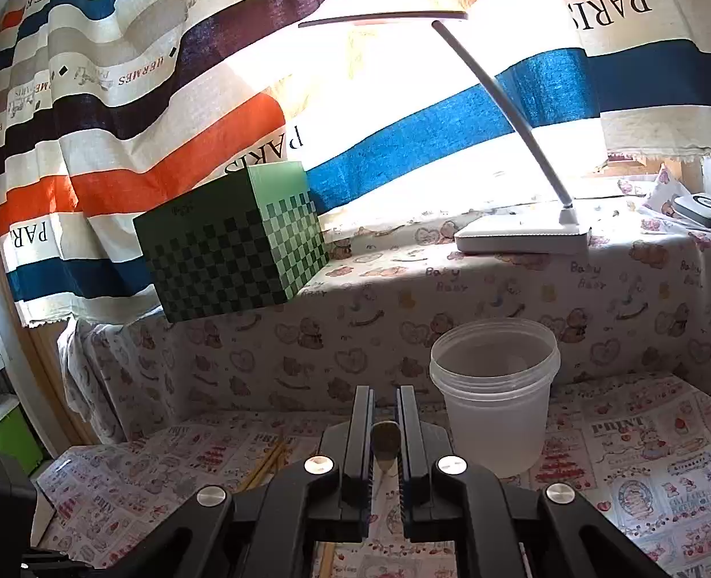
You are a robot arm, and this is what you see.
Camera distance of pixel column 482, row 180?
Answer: It's roughly 37.4 centimetres from the lens.
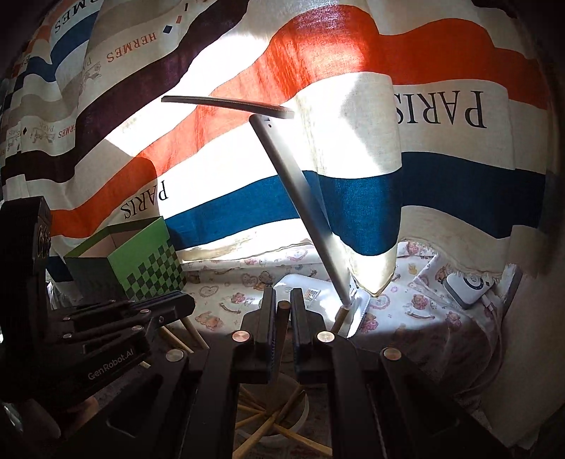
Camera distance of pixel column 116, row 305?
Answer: It's roughly 13.3 centimetres from the lens.
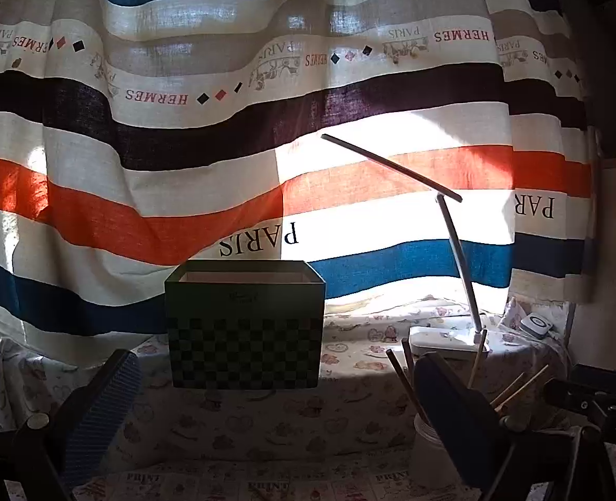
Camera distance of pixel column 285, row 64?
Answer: It's roughly 35.4 centimetres from the lens.
